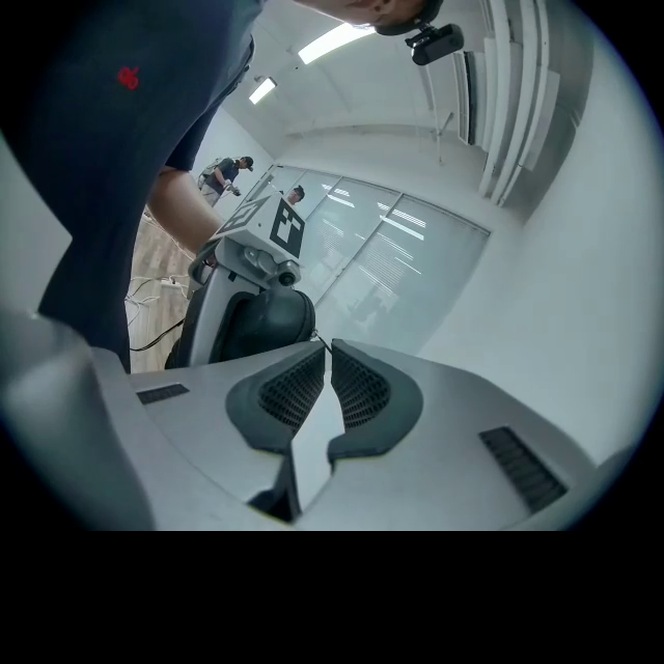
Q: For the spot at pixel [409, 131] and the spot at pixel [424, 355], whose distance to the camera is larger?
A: spot at pixel [409, 131]
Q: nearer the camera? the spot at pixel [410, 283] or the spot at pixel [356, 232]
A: spot at pixel [410, 283]
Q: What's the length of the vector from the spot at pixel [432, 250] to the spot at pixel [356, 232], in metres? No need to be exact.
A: 0.9
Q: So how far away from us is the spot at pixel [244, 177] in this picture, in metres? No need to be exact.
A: 3.7
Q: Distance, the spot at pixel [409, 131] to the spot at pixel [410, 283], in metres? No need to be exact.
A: 2.5
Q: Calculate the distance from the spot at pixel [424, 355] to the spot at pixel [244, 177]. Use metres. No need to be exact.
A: 5.1
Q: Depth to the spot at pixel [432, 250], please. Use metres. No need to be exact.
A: 1.4
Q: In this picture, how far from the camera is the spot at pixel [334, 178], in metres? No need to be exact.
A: 2.5
